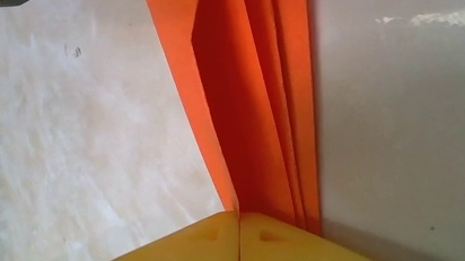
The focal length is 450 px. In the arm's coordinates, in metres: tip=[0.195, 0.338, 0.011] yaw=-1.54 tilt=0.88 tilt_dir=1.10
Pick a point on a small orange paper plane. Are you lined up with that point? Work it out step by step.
Small orange paper plane: pixel (249, 85)
Where the gripper would land if it went straight down: (254, 229)
Error right in the image ~ 0.005 m
Error up in the image ~ 0.032 m
Image right, in the arm's axes = (cos(yaw), sin(yaw)) = (cos(-1.54), sin(-1.54)) = (0.031, -1.000)
Image up, in the arm's axes = (-sin(yaw), cos(yaw)) = (1.000, 0.031)
Move = error right * image right + error up * image up = 0.005 * (0.031, -1.000) + 0.032 * (1.000, 0.031) = (0.032, -0.004) m
Target = tip + move = (0.195, 0.338) + (0.032, -0.004) = (0.227, 0.334) m
Distance to move = sqrt(0.032**2 + (-0.004)**2) = 0.032 m
Lined up (within 0.02 m)? 0.032 >= 0.02, so no
